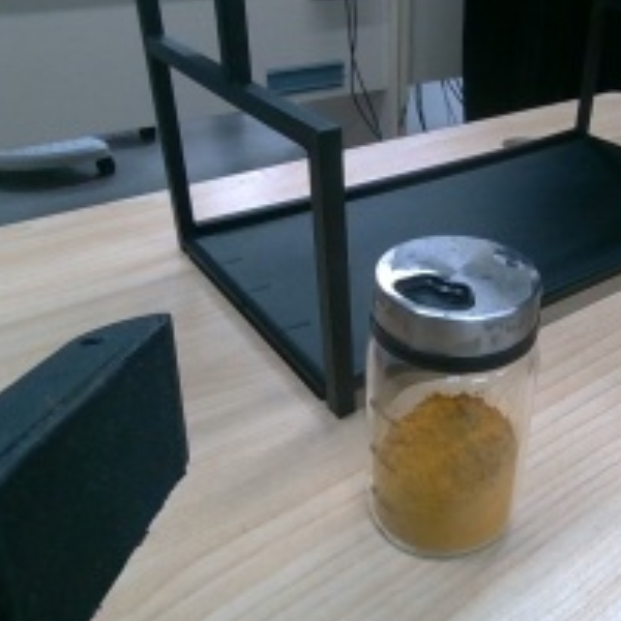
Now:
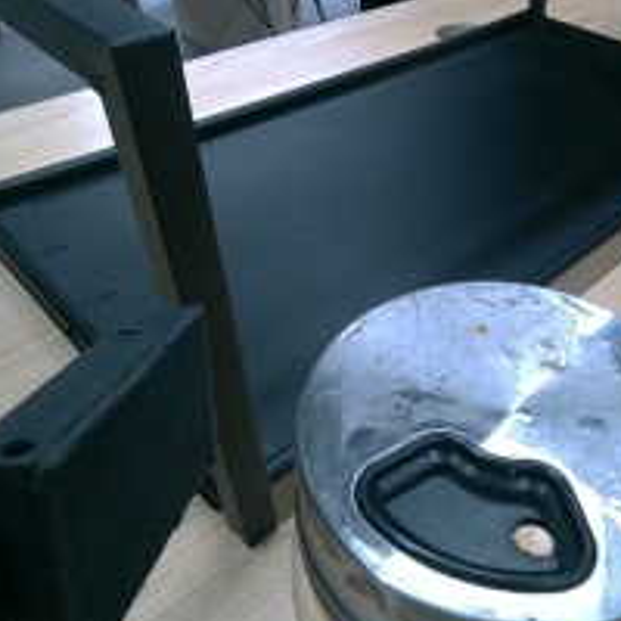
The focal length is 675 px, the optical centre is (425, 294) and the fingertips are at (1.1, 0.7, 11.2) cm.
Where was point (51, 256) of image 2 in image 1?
[231, 264]
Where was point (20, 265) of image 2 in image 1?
[212, 269]
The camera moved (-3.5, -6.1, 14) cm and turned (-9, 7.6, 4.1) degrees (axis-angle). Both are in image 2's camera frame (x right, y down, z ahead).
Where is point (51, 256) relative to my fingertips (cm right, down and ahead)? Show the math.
Same point in image 1: (231, 264)
Lens distortion: small
With the camera's turn undone = (231, 264) rotated by (9, -7.6, -4.1) degrees = (119, 170)
Shift in y = 170 - 256 = -86 px
Pixels from centre = 170 - 294 = -124 px
Depth = (focal length * move down - pixels from centre * move ahead) / shift = (675 * (-6.1) - (-124) * 14) / (-86) = (-4117.5 - (-1736)) / (-86) = -2381.5 / (-86) = 27.7 cm
Right of the camera ~ -15.5 cm
Down from the camera ~ -1.6 cm
From the fingertips = (right, down, depth) - fingertips = (-15.5, -1.6, 27.7) - (1.1, 0.7, 11.2) = (-16.6, -2.3, 16.5) cm
Between the fingers? no
